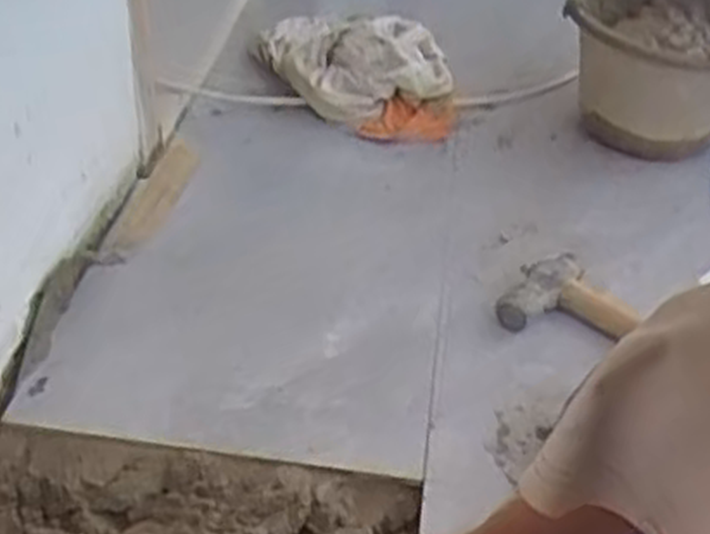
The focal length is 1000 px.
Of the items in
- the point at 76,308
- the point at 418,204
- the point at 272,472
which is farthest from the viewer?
the point at 418,204

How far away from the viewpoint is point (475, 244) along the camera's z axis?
1.062 meters

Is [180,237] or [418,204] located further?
[418,204]

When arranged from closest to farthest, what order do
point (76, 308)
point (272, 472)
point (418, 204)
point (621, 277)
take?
point (272, 472) < point (76, 308) < point (621, 277) < point (418, 204)

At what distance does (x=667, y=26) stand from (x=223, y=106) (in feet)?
1.808

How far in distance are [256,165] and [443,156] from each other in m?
0.251

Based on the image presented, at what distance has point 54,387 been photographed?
88.5 centimetres

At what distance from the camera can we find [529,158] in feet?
4.061

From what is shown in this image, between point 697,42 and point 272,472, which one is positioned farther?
point 697,42

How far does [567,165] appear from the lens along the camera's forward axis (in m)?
1.207

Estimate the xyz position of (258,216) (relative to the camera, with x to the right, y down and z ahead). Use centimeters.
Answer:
(-10.0, -5.2, 103.9)

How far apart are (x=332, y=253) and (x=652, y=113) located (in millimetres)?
431

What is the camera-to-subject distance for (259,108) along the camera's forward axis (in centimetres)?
125.0

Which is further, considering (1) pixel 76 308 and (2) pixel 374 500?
(1) pixel 76 308

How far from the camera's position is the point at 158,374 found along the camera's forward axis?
92.3 centimetres

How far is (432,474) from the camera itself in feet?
2.663

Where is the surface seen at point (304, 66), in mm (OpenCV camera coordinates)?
(-66, -266, 1326)

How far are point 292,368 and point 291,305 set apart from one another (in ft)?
0.351

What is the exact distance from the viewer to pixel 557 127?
127.9 centimetres

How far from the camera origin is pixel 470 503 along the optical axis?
32.05 inches

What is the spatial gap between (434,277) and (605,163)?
12.59 inches

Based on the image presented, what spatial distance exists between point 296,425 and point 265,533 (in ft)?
0.356

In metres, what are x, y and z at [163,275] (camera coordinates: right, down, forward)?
(-0.183, 0.008, 0.957)
